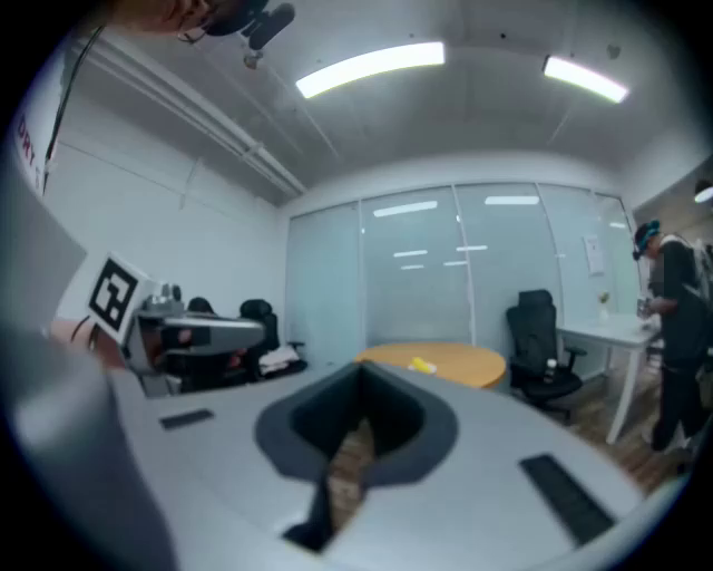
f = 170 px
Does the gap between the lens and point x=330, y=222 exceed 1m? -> yes
